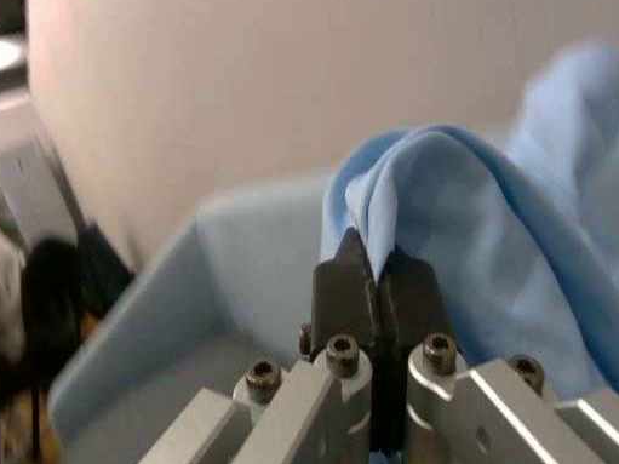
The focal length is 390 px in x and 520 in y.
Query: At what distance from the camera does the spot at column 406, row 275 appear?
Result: 12.1 cm
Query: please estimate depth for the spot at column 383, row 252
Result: 12.6 cm
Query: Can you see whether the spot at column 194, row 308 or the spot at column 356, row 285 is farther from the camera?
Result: the spot at column 194, row 308
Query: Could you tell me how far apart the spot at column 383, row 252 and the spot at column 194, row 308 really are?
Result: 133.2 cm
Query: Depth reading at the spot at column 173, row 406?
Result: 115.4 cm
